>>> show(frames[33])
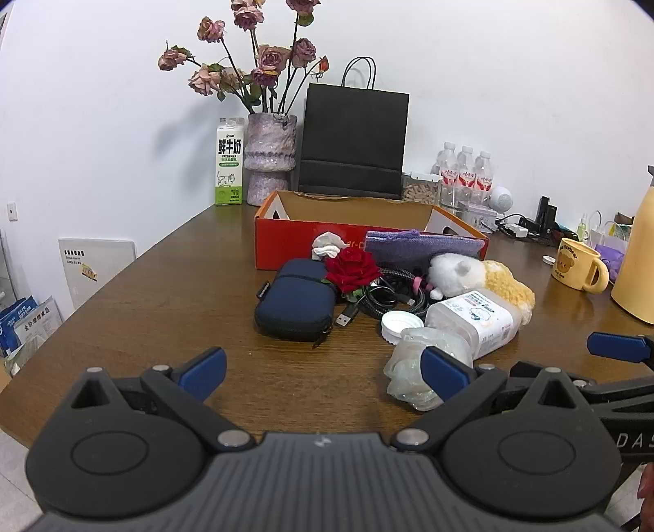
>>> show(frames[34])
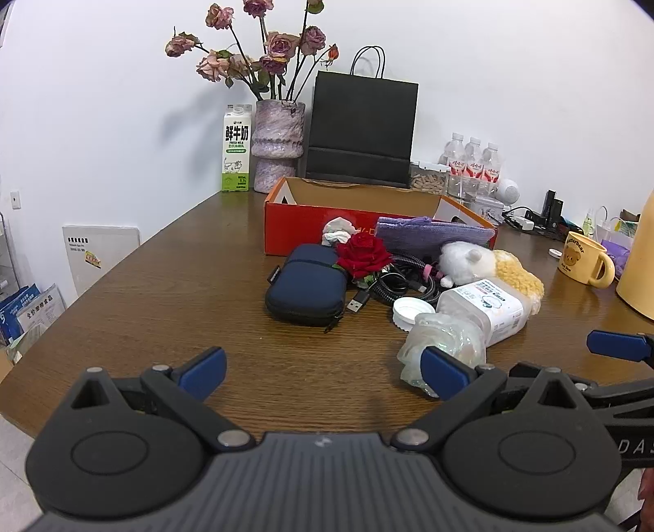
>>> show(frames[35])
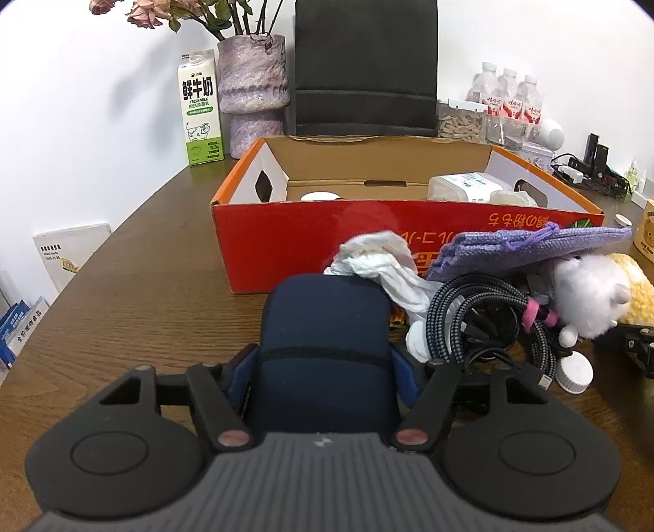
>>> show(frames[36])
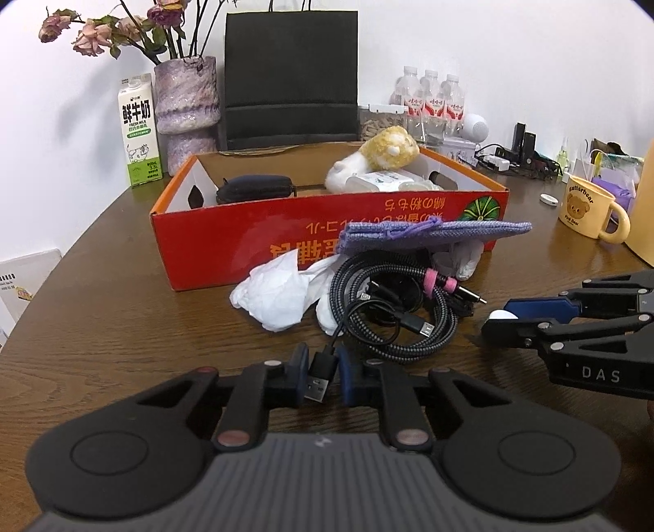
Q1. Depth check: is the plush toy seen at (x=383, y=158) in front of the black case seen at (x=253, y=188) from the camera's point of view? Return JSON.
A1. {"answer": false}

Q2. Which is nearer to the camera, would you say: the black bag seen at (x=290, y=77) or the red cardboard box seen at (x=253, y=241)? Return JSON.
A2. {"answer": "red cardboard box"}

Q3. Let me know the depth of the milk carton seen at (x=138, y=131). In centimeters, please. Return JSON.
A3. {"answer_cm": 48.3}

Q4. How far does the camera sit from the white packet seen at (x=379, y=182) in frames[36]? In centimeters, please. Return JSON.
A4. {"answer_cm": 34.6}

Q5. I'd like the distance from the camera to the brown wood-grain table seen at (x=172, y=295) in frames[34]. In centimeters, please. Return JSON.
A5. {"answer_cm": 29.5}

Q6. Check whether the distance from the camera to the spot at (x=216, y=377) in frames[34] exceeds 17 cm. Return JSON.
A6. {"answer": false}

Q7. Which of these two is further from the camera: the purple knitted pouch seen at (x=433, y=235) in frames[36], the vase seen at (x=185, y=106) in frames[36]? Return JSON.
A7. {"answer": "vase"}

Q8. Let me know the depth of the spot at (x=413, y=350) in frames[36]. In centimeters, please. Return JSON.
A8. {"answer_cm": 17.4}

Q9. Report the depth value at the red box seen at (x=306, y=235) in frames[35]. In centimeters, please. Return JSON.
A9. {"answer_cm": 19.0}

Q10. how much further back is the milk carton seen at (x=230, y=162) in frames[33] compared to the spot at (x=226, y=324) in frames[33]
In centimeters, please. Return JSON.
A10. {"answer_cm": 44.3}

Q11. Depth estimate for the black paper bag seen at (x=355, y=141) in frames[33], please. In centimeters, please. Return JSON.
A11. {"answer_cm": 70.3}

